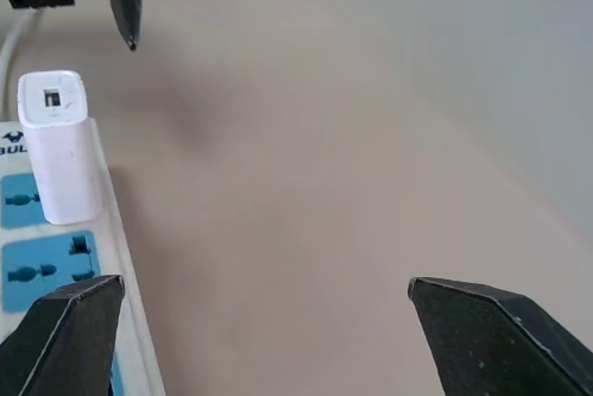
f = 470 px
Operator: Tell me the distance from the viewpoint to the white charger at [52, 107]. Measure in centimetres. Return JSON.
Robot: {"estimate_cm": 17}
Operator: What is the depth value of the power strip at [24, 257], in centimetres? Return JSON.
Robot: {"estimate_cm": 18}
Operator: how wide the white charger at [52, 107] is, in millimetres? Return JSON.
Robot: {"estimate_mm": 24}
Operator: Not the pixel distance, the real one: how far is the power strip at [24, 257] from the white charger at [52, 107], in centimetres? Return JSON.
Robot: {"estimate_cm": 6}
